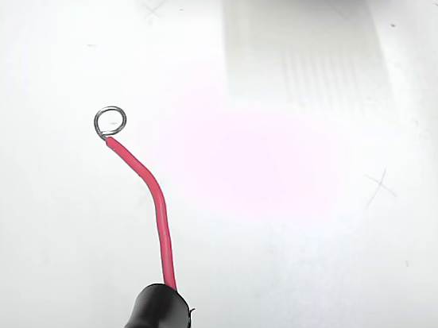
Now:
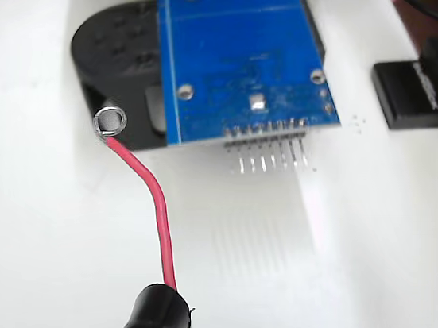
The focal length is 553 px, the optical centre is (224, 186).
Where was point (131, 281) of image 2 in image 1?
[186, 109]
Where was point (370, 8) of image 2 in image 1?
out of view
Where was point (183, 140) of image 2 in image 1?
out of view
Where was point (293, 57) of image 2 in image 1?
out of view
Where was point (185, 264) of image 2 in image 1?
[250, 97]
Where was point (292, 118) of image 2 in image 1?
out of view
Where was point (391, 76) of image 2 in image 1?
out of view
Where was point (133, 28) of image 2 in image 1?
out of view
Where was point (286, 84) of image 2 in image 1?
out of view
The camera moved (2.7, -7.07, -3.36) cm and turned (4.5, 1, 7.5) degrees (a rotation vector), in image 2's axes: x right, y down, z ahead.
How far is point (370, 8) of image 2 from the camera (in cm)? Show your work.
Same point in image 1: out of view, so can't triangulate
Depth ~ 43.0 cm
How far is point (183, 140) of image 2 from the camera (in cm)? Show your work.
Same point in image 1: out of view, so can't triangulate
Depth ~ 27.4 cm
